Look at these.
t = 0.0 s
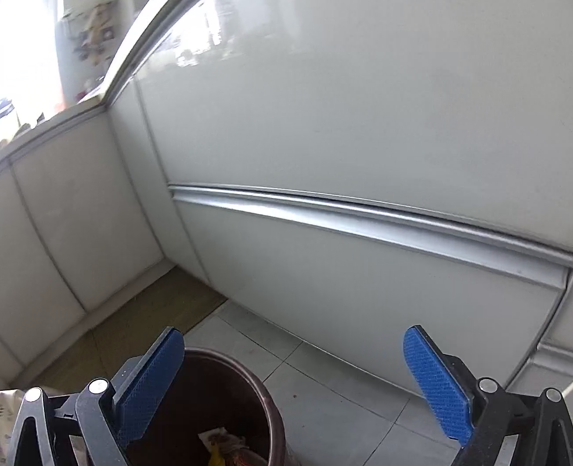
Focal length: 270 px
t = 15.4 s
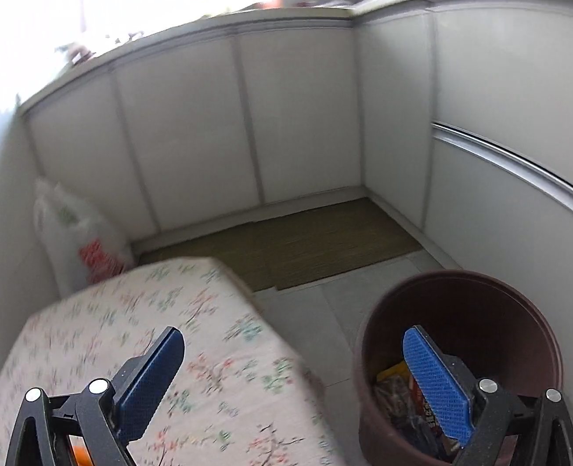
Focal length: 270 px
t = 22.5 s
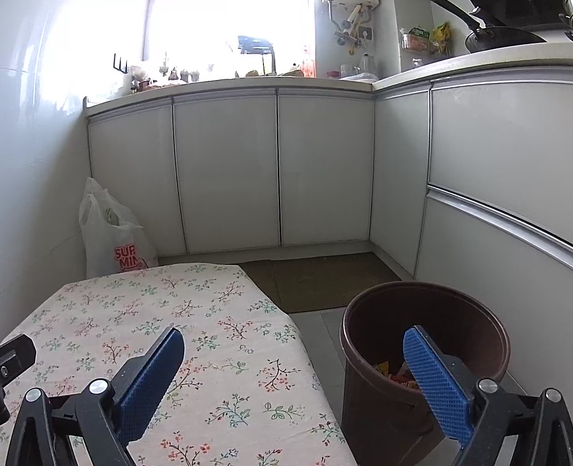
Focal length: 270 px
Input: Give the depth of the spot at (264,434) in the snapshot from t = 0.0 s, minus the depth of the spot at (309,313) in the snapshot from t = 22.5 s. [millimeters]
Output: -481 mm
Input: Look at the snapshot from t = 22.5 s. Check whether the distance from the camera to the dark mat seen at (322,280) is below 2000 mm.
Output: Yep
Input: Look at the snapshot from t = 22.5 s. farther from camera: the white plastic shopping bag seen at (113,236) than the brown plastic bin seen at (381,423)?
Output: Yep
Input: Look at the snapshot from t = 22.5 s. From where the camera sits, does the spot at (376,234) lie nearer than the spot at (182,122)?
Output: Nope
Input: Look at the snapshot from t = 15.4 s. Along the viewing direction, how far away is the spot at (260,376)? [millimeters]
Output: About 261 mm
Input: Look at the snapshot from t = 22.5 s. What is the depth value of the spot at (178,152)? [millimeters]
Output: About 959 mm
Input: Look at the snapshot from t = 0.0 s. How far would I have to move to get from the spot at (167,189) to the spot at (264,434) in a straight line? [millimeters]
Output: About 564 mm
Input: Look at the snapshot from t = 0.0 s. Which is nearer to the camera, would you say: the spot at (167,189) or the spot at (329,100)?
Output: The spot at (329,100)
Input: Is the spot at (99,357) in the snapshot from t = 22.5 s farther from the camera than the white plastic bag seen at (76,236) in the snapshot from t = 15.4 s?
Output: Nope
